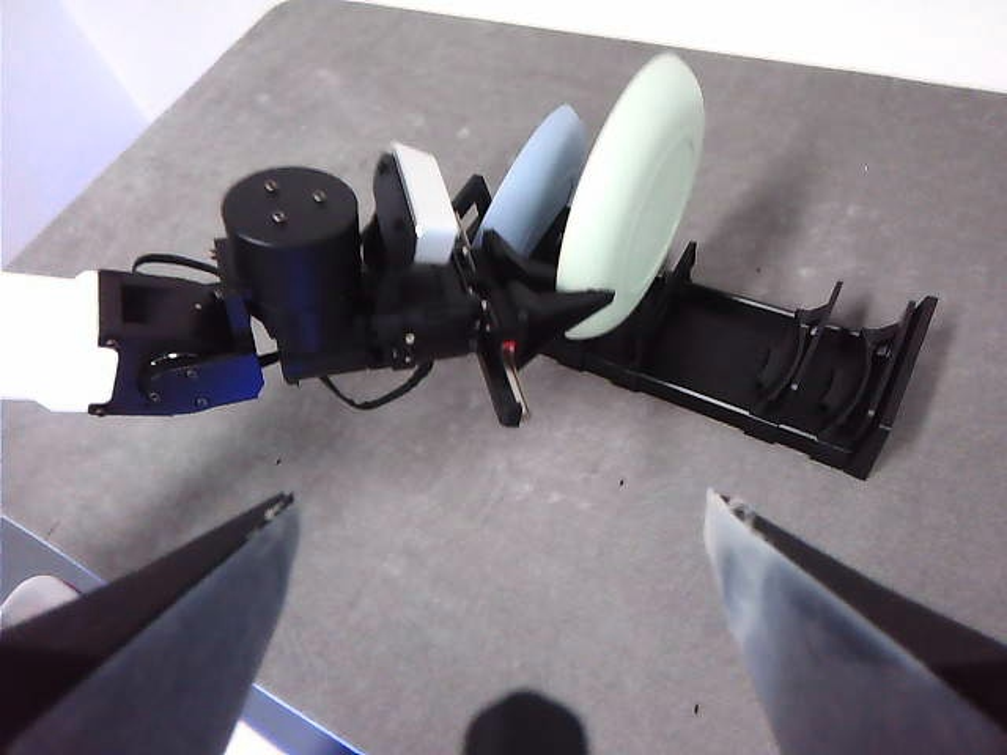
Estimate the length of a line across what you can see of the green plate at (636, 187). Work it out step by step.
True size ~ 18.1 cm
Edges: (578, 339), (682, 60)
Size in the image = sqrt((682 - 578)**2 + (339 - 60)**2) = 298 px
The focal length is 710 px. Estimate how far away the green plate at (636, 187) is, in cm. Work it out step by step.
Depth = focal length * true size / size in the image = 710 * 18.1 / 298 = 43.1 cm
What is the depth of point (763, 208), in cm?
67.9
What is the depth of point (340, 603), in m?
0.549
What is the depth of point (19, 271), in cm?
82.4
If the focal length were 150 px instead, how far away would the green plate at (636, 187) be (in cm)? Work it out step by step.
Depth = focal length * true size / size in the image = 150 * 18.1 / 298 = 9.1 cm
